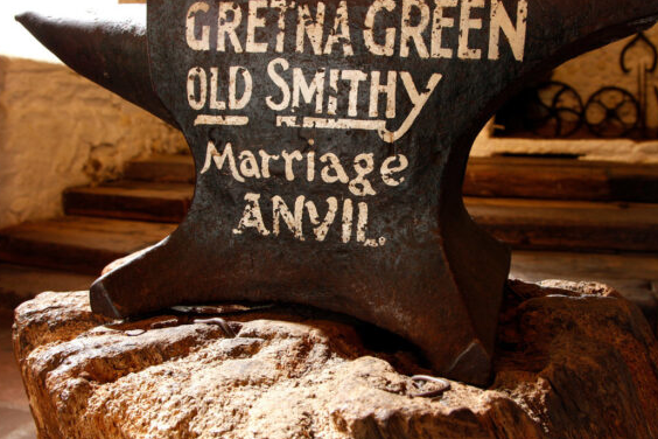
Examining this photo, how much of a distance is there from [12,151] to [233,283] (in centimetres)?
254

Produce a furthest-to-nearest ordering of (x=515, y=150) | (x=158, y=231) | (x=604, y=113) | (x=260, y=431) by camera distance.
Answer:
(x=604, y=113) → (x=515, y=150) → (x=158, y=231) → (x=260, y=431)

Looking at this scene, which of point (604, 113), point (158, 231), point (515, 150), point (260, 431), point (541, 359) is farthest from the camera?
point (604, 113)

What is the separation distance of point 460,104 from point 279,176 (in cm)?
32

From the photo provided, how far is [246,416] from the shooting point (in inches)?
30.6

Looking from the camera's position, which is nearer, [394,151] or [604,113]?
[394,151]

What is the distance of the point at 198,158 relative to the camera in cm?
108

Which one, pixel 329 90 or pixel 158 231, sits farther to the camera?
pixel 158 231

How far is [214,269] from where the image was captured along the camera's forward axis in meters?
1.10

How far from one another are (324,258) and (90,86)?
3082 mm

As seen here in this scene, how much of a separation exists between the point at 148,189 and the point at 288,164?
275 cm

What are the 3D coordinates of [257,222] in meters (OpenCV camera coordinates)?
(-0.12, 0.00, 1.07)

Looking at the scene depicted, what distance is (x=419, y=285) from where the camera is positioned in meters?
0.96

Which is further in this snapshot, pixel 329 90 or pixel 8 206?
pixel 8 206

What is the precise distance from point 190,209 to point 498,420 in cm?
64

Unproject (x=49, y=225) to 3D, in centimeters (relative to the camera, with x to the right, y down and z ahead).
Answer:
(-141, 3, 327)

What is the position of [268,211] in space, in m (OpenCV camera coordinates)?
(-0.10, -0.01, 1.06)

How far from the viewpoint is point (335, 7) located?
951 millimetres

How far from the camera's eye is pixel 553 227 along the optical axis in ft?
9.24

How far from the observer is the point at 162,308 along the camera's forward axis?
1128mm

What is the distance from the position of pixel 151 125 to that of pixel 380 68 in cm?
358

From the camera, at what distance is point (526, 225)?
284 centimetres

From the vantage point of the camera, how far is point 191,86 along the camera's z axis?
3.42ft
